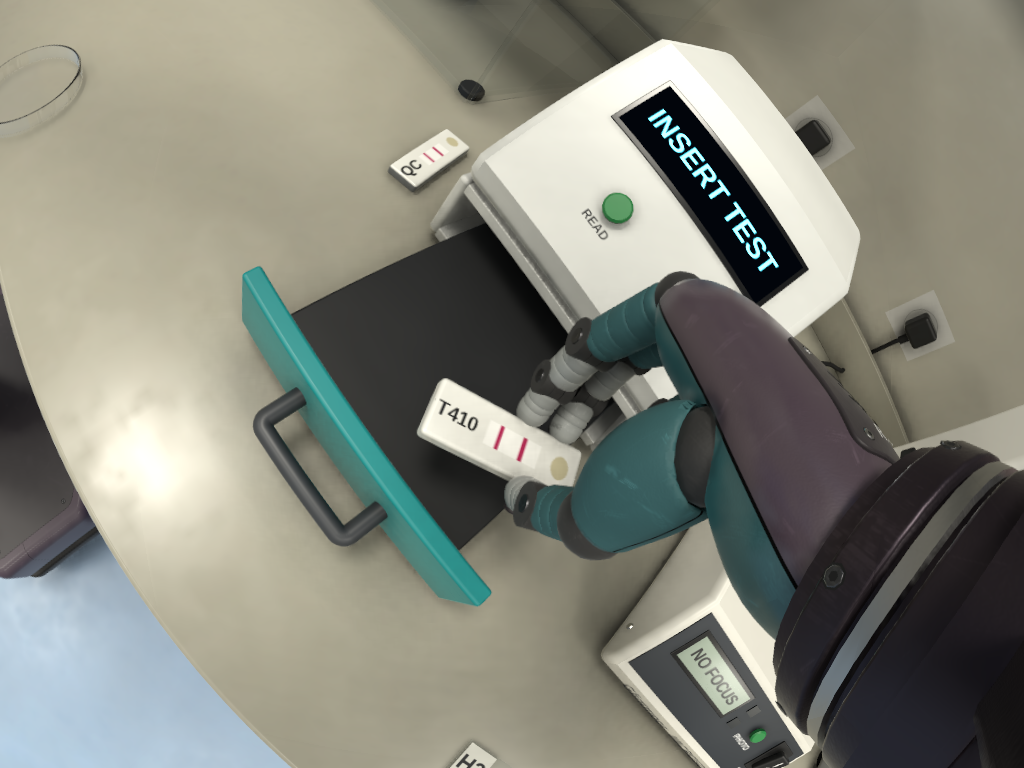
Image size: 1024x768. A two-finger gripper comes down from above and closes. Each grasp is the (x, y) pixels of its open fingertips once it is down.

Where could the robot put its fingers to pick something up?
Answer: [[405, 142], [453, 182]]

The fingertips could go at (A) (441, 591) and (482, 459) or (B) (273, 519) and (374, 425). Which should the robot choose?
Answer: B

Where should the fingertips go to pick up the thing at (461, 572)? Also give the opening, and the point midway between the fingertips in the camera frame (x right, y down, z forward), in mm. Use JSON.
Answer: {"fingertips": [[268, 504], [372, 430]], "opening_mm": 59, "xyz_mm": [-83, 36, 198]}

